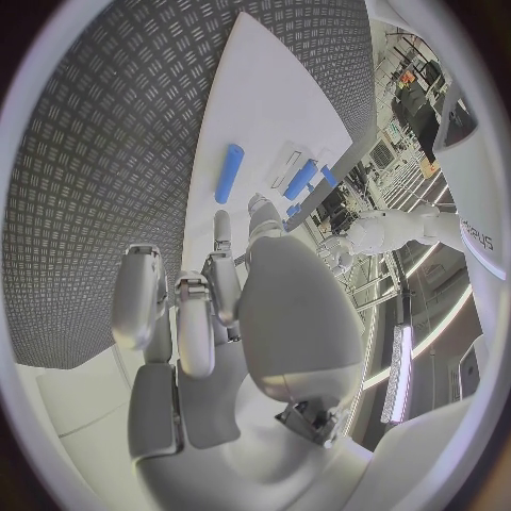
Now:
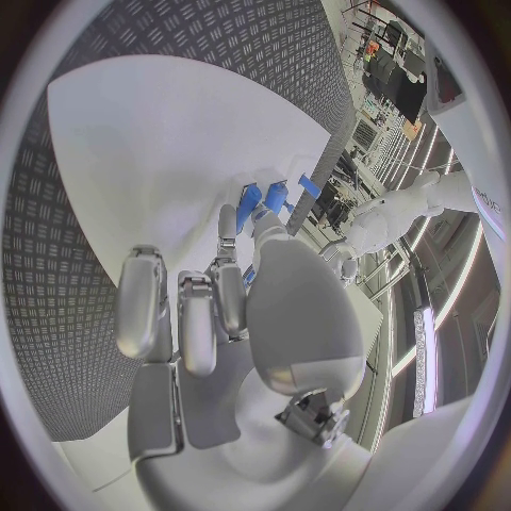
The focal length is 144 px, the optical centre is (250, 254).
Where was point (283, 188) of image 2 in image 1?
[314, 167]
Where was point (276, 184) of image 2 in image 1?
[311, 160]
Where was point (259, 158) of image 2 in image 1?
[304, 136]
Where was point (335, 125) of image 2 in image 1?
[357, 134]
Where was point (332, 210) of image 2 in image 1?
[336, 215]
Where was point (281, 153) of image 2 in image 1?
[317, 140]
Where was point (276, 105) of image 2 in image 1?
[324, 106]
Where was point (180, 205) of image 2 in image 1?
[256, 141]
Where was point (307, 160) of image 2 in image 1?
[330, 154]
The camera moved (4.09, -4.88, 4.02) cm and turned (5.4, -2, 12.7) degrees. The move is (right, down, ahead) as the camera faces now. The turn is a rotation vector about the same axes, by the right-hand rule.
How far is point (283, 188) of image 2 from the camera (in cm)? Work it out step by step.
Same point in image 1: (314, 167)
Lens distortion: too large to triangulate
Estimated depth ≈ 15.1 cm
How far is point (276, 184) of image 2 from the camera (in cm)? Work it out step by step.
Same point in image 1: (311, 160)
Lens distortion: too large to triangulate
Estimated depth ≈ 14.3 cm
